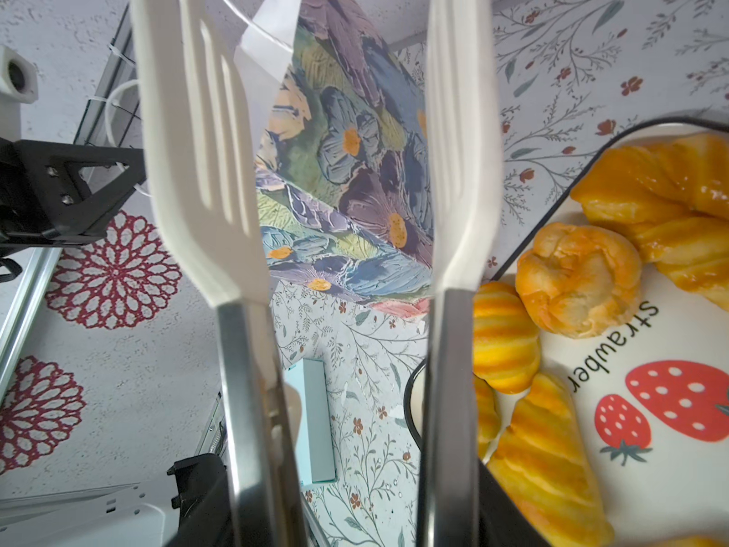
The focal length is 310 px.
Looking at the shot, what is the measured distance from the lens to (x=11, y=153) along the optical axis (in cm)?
20.8

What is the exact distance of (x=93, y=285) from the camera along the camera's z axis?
1.743 feet

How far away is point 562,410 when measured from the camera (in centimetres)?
24.0

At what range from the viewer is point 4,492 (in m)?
0.532

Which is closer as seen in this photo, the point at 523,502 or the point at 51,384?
the point at 523,502

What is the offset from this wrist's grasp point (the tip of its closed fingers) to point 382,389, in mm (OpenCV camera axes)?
(25, 92, 302)

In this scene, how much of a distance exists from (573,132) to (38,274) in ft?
2.454

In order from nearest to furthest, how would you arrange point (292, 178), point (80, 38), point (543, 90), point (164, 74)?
point (164, 74)
point (292, 178)
point (543, 90)
point (80, 38)

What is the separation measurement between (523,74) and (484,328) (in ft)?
1.002

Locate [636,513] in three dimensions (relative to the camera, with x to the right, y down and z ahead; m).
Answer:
(0.186, 0.154, 0.216)

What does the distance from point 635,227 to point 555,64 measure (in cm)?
22.7

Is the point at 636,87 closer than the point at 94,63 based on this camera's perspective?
Yes

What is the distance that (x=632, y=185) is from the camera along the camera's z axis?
23.2 cm

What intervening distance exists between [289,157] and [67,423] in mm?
717

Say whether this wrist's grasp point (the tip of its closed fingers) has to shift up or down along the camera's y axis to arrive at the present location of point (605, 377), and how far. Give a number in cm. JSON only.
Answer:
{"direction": "down", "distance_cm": 2.8}

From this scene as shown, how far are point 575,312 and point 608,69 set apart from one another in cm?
25.1

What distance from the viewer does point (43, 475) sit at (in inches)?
22.04

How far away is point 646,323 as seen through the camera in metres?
0.238

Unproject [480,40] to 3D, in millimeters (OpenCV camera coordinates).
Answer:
(23, -44, 61)

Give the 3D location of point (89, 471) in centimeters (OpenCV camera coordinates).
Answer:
(-54.8, 36.8, 60.4)

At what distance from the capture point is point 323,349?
500 millimetres

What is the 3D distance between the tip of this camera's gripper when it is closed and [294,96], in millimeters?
167

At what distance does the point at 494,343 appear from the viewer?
262 millimetres

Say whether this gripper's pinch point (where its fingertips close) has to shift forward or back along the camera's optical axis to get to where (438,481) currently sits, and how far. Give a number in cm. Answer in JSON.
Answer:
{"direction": "back", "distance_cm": 3.9}

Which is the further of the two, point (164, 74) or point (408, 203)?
point (408, 203)

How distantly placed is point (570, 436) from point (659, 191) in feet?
0.587

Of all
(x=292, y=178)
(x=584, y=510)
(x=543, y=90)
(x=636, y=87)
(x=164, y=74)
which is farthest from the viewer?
(x=543, y=90)
